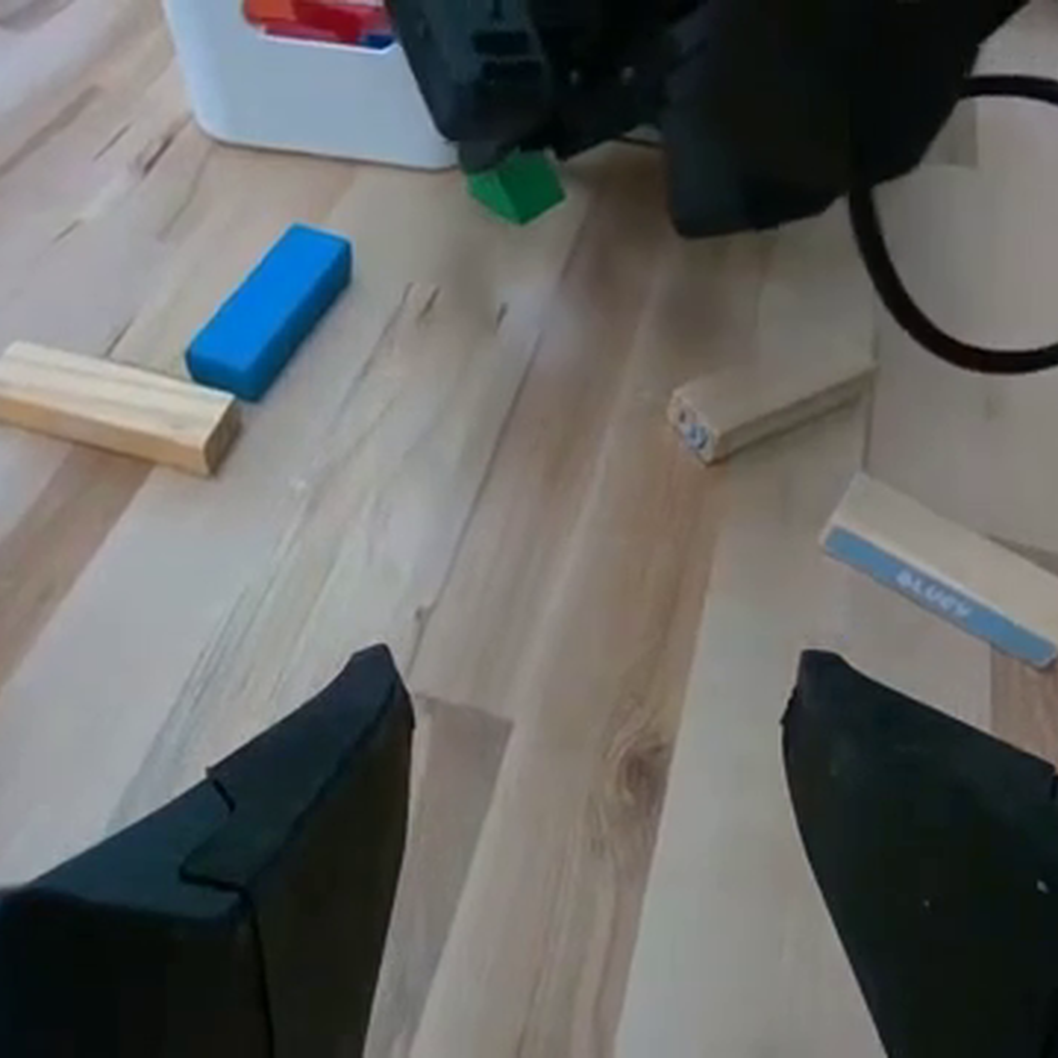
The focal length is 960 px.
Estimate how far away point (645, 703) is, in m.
0.266
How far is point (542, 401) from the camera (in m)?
0.331
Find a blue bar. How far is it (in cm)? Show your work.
Position in the image: (271, 310)
Edge pixels: (239, 285), (306, 337)
Size in the image = √((306 - 239)² + (337 - 285)²) = 85 px
True size ≈ 2.9 cm
Depth = focal length × true size / size in the image = 960 × 2.9 / 85 = 32.8 cm
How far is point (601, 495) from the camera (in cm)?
30.9
